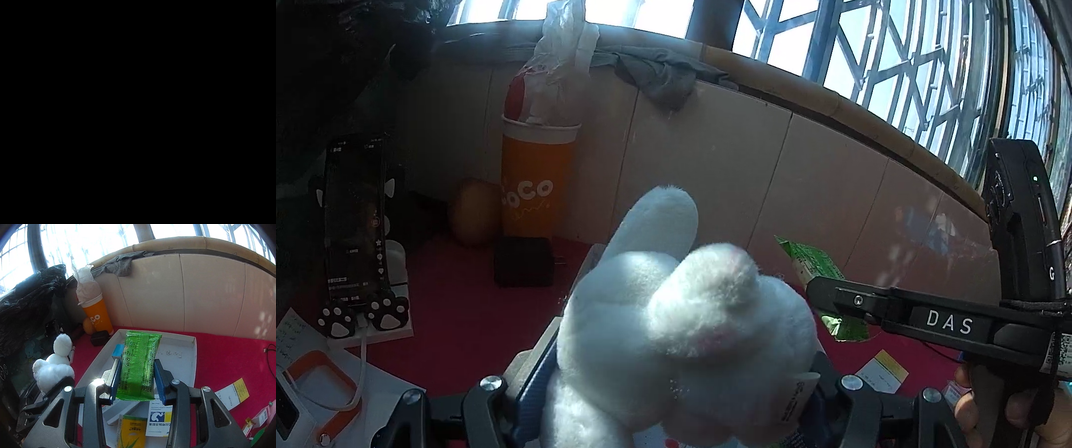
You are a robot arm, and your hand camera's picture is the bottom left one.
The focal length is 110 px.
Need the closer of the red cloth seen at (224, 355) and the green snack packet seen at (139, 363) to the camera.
green snack packet
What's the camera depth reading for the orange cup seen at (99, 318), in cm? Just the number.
34.8
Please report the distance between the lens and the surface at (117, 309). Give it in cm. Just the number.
39.6
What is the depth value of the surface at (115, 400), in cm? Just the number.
19.0
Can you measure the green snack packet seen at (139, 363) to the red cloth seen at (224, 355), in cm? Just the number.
27.5
